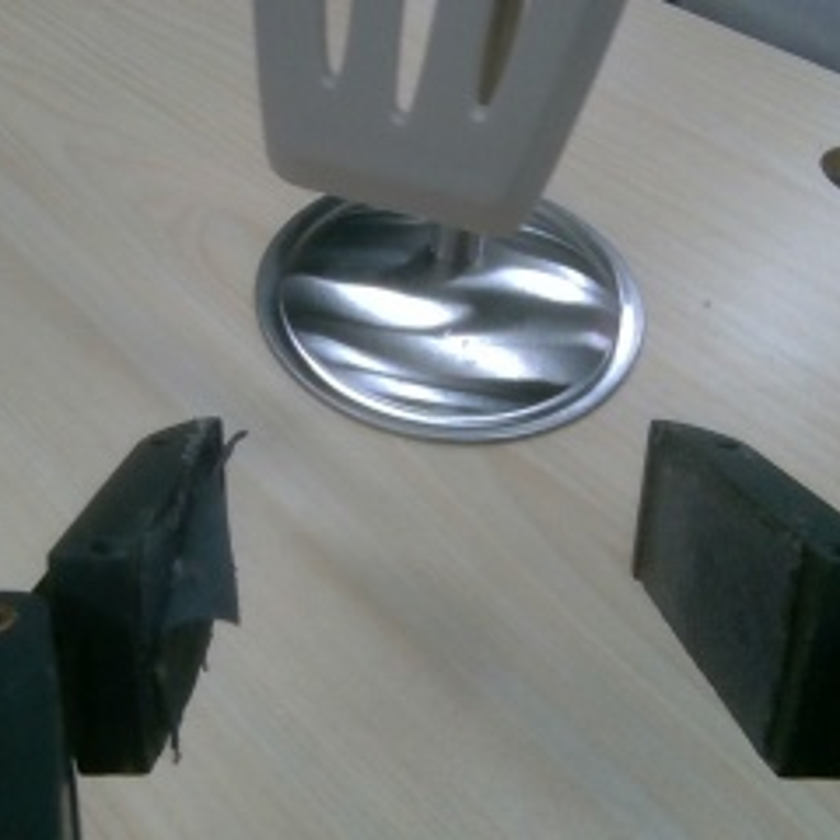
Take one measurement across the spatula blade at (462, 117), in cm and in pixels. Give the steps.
Real span ≈ 6.8 cm
Endpoints: (264, 117), (575, 117)
Span in the image = 575 - 264 = 311 px
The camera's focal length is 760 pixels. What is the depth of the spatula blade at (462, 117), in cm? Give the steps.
Depth = focal length × real span / span in the image = 760 × 6.8 / 311 = 16.6 cm
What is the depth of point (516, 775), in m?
0.192
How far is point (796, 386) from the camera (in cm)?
27.7
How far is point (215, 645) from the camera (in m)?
0.209
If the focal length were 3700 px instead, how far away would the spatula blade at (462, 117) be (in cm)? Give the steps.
Depth = focal length × real span / span in the image = 3700 × 6.8 / 311 = 80.9 cm
